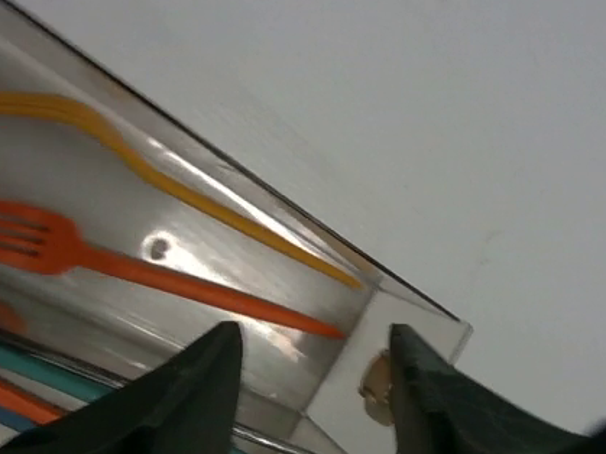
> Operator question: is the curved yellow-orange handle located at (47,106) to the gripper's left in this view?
Yep
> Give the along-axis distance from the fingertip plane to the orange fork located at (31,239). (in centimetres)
5.4 centimetres along the approach axis.
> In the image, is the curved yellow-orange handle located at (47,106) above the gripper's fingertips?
Yep.
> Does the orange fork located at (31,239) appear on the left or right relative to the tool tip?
Left, that's it.
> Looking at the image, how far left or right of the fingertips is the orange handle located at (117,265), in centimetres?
About 7.7 centimetres left, I think.
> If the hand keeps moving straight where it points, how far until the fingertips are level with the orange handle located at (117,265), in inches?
Roughly 2.3 inches ahead of the tips.
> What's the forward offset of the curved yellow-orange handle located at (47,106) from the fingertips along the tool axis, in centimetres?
Looks like 8.6 centimetres.
